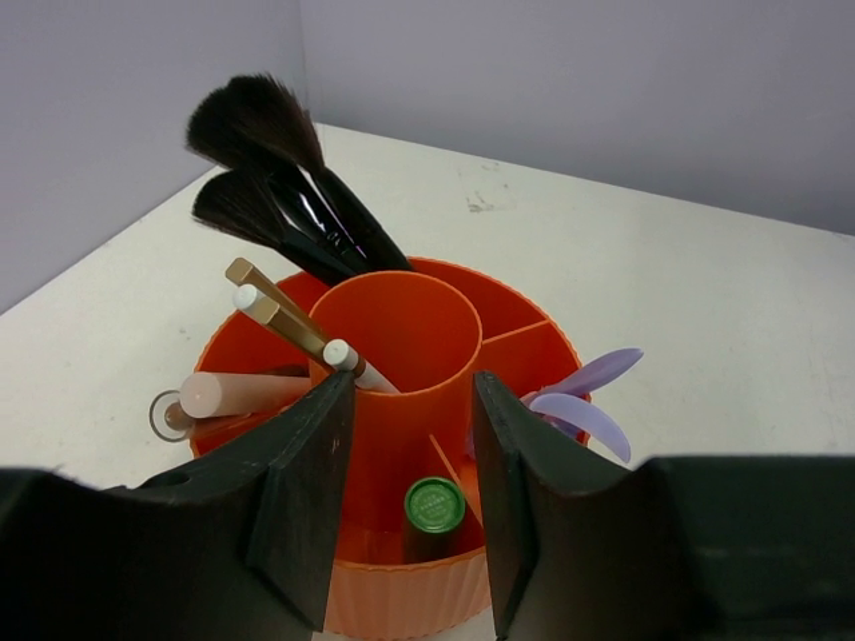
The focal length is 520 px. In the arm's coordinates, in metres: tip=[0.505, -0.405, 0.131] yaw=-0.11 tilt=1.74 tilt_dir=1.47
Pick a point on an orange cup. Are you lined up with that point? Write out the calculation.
Orange cup: at (401, 335)
Spot straight below the gripper: (410, 428)
Gap right in the picture: about -0.005 m
Gap up in the picture: about 0.056 m
Picture right, in the arm's axes = (cos(yaw), sin(yaw)) = (cos(-0.11), sin(-0.11)) = (0.994, -0.110)
Picture up, in the arm's axes = (-sin(yaw), cos(yaw)) = (0.110, 0.994)
Move = gap right * picture right + gap up * picture up = -0.005 * (0.994, -0.110) + 0.056 * (0.110, 0.994) = (0.001, 0.056) m
Goal = tip + move = (0.505, -0.405) + (0.001, 0.056) = (0.506, -0.349) m
Distance to move = sqrt(0.001^2 + 0.056^2) = 0.056 m
Lined up (within 0.02 m)? 0.056 >= 0.02, so no
